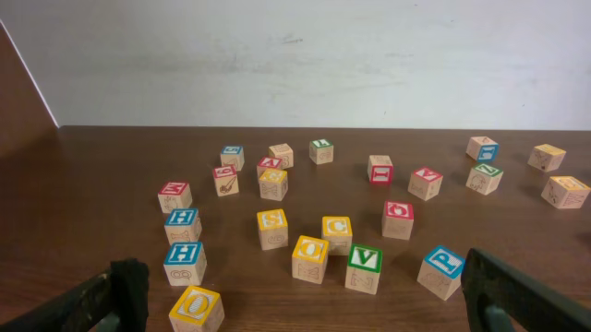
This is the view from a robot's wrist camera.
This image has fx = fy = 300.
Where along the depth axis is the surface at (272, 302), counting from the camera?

28 centimeters

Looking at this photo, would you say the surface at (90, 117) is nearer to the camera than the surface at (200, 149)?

nope

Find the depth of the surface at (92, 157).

53 centimeters

